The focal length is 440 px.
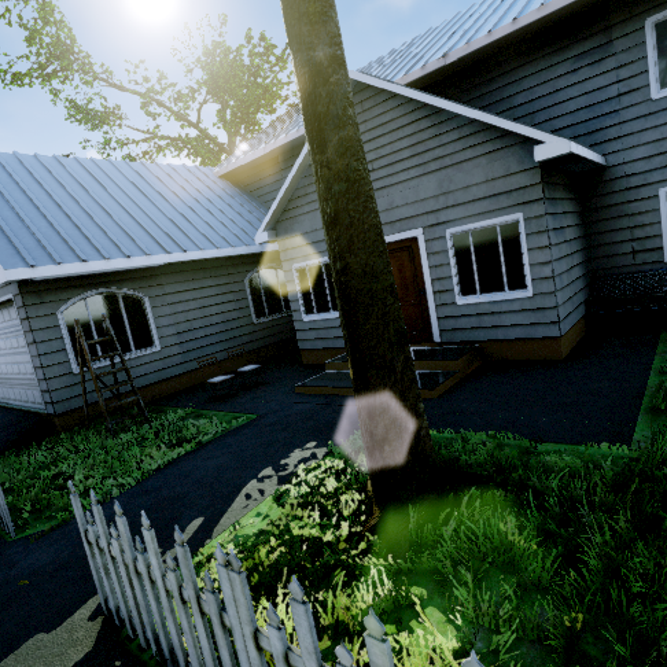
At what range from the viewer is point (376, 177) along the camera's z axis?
875 cm

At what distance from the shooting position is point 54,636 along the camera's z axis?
10.9ft

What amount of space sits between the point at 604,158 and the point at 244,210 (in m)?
9.69

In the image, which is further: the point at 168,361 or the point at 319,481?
the point at 168,361

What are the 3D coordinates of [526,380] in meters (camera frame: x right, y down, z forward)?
(2.96, 0.73, 6.79)

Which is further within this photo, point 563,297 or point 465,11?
point 465,11

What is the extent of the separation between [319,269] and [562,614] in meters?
8.50

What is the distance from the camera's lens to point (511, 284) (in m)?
7.67

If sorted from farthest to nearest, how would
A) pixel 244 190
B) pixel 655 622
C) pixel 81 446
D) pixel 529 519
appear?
pixel 244 190 → pixel 81 446 → pixel 529 519 → pixel 655 622

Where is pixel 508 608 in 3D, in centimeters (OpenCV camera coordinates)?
(109, 172, 275)

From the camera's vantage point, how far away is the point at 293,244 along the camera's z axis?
34.4 ft

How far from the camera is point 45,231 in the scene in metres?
9.17

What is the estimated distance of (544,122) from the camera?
939cm

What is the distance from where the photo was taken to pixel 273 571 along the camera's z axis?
3.46m

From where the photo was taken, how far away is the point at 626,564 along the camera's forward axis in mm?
2771

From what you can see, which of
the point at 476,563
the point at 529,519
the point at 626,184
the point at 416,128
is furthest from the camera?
the point at 626,184

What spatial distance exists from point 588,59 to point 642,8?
102 cm

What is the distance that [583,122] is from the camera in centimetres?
897

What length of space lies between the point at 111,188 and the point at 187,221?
2.12m

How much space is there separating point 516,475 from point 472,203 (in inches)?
208

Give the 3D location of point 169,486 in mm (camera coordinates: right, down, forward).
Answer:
(-2070, 1928, 5490)

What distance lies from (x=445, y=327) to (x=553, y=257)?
2.24 meters

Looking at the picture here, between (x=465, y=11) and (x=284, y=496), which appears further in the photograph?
(x=465, y=11)
